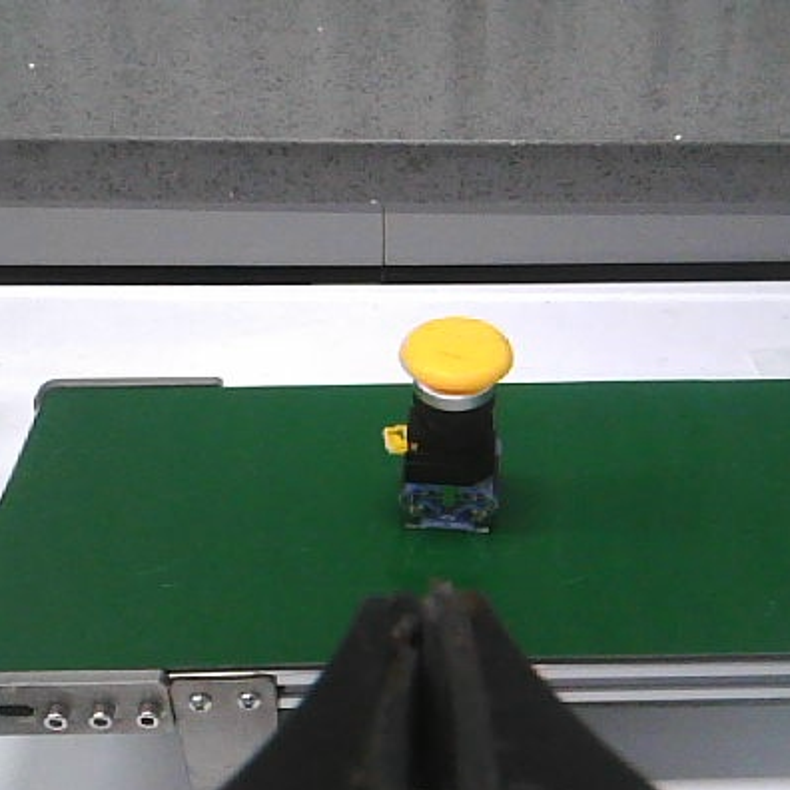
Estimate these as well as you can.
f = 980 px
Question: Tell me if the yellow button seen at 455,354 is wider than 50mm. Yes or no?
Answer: No.

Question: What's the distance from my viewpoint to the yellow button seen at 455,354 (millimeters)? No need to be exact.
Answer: That's 328mm.

